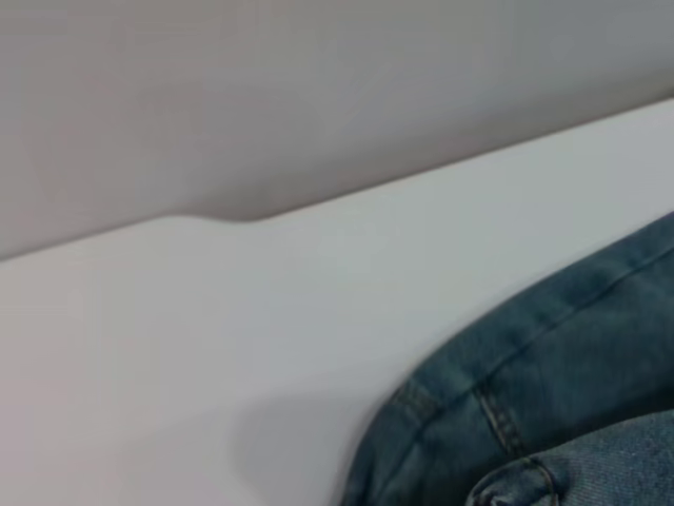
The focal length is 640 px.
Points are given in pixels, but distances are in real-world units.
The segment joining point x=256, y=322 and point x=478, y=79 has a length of nineteen centimetres.
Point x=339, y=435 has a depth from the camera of thirty centimetres.
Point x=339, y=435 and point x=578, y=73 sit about twenty-seven centimetres from each other.
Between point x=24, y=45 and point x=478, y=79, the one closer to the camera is point x=24, y=45.
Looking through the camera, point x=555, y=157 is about forty centimetres away.
